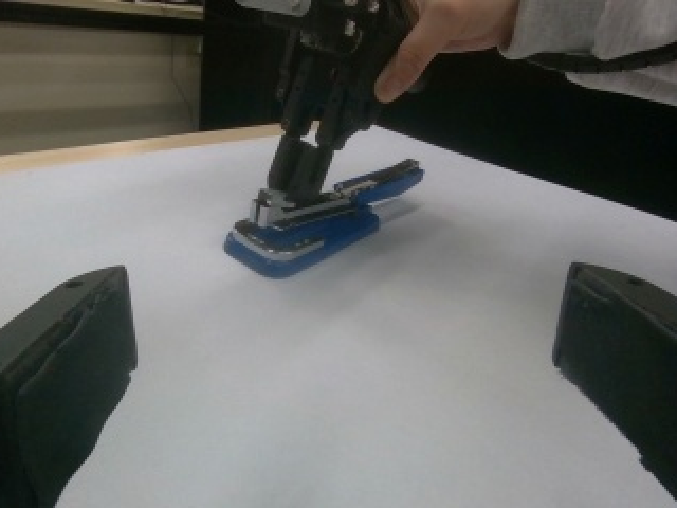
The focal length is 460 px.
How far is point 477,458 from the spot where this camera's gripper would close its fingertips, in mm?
137

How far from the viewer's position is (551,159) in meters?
0.828

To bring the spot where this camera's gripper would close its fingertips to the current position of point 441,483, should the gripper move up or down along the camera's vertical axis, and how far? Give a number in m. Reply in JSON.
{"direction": "down", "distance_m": 0.086}

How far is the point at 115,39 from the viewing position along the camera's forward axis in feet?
4.844

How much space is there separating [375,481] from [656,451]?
128mm

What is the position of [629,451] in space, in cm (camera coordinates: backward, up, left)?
(-23.0, -9.4, -13.8)

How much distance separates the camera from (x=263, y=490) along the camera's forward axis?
170 mm

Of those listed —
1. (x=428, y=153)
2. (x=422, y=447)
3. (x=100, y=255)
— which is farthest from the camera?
(x=428, y=153)

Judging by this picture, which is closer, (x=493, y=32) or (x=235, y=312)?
(x=235, y=312)

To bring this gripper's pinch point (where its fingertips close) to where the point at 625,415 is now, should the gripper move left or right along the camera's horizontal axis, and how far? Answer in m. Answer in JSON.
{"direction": "right", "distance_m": 0.049}

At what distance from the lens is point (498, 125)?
2.823 feet

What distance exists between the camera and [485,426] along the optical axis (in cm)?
22.3

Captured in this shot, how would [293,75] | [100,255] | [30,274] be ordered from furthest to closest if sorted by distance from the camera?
[293,75] > [100,255] > [30,274]

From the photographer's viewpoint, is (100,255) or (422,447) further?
(100,255)

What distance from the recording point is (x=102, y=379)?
0.248ft

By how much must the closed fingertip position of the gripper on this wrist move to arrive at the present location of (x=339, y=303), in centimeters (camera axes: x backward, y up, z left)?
(-17.2, -2.3, 0.0)

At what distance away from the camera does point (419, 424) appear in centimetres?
21.6

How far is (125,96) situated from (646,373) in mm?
1813

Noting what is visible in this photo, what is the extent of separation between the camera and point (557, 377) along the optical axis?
267 millimetres

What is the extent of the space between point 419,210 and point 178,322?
276mm

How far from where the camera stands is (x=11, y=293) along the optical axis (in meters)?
0.231

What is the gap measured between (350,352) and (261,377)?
53 millimetres

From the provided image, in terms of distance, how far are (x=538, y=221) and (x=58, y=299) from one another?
1.584 ft

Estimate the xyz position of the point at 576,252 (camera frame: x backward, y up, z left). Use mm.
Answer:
(-431, 1, -212)

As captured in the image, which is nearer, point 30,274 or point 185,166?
point 30,274

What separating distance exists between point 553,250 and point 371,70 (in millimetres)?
249

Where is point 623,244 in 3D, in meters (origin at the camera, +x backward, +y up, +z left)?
(-0.476, 0.009, -0.279)
